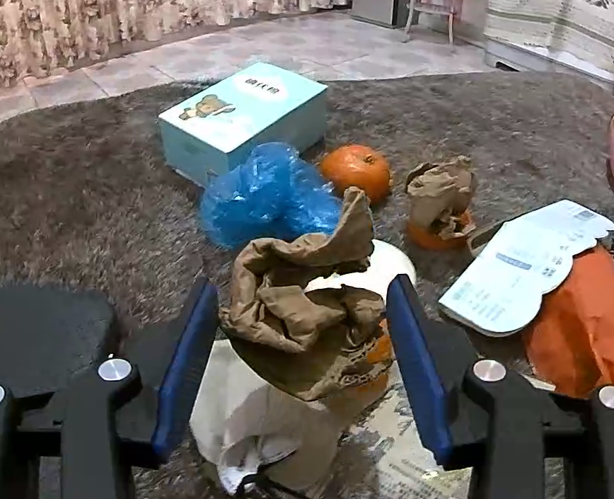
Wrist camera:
Q1. Camera-to-spot at (573, 255) range (mm)? Digits only.
A1. 204

Q2. please estimate depth for the carpet at (52, 211)
I need it in mm. Digits only.
A2. 268

Q3. Which is at less depth: the crumpled brown paper wad at (306, 311) or the spot at (351, 55)?
A3. crumpled brown paper wad at (306, 311)

Q4. In this image, is the spot at (265, 407) over 60 millimeters away from the camera?
A4. Yes

Q5. Tell me how far it is between the carpet at (52, 211) and the spot at (573, 255). I need it in mm. Digits only.
A5. 327

Q6. Roughly how far is the crumpled brown paper wad at (306, 311) from the spot at (265, 407) in the actual scene (mm)? Digits only.
A6. 54

Q7. Please tell me the depth of the spot at (90, 97) as seen from the camera. I need it in mm. Digits only.
A7. 1646

